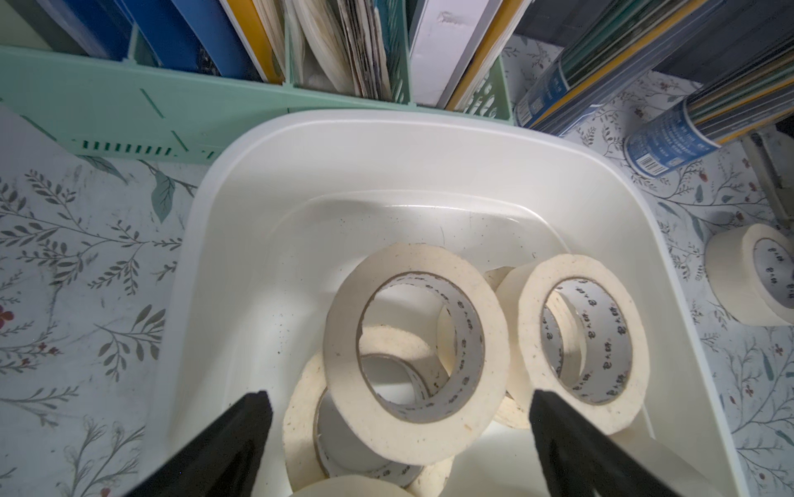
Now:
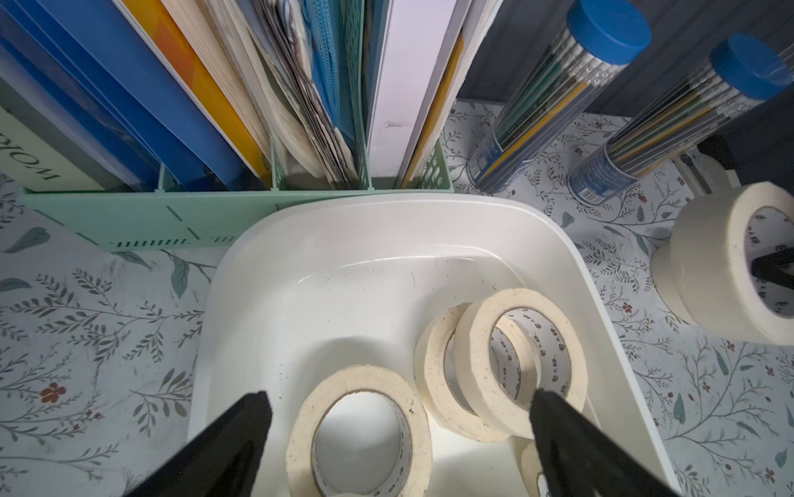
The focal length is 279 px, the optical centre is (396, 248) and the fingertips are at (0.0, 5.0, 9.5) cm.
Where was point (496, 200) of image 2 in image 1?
[564, 143]
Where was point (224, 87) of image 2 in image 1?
out of view
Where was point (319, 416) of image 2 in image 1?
[326, 380]
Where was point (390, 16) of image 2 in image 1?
out of view
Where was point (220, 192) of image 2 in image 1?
[213, 77]
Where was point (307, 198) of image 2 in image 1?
[329, 104]
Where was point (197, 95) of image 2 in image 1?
out of view
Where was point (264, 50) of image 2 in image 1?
out of view
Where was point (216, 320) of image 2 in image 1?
[200, 249]
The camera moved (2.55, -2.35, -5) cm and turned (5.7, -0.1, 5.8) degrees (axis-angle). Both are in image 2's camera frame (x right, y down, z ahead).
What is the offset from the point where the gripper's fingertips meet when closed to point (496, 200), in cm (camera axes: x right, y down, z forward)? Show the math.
Match in image 1: (564, 143)
Lens distortion: small
Without the rotation = (564, 143) rotated by (-5.7, 0.1, -5.8) degrees = (549, 158)
Disparity in x = 549 - 496 = 53 px
Pixels from centre = 549 - 396 = 153 px
Depth = (focal length * move right - pixels from centre * move ahead) / disparity = (279 * 2.55 - 153 * (-5)) / 53 = (711.45 - (-765)) / 53 = 1476.45 / 53 = 27.9 cm
Right of the camera ≈ 10.0 cm
Down from the camera ≈ -4.4 cm
Offset = (right, down, depth) - fingertips = (10.0, -4.4, 27.9) - (0.0, 5.0, 9.5) = (10.0, -9.4, 18.4) cm
Between the fingers? no
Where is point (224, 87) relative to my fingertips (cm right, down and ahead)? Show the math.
Match in image 1: out of view, so can't triangulate
Depth ≈ 21.8 cm
Right of the camera ≈ -13.5 cm
Down from the camera ≈ -11.8 cm
Offset = (right, down, depth) - fingertips = (-13.5, -11.8, 21.8) - (0.0, 5.0, 9.5) = (-13.5, -16.8, 12.3) cm
Between the fingers? no
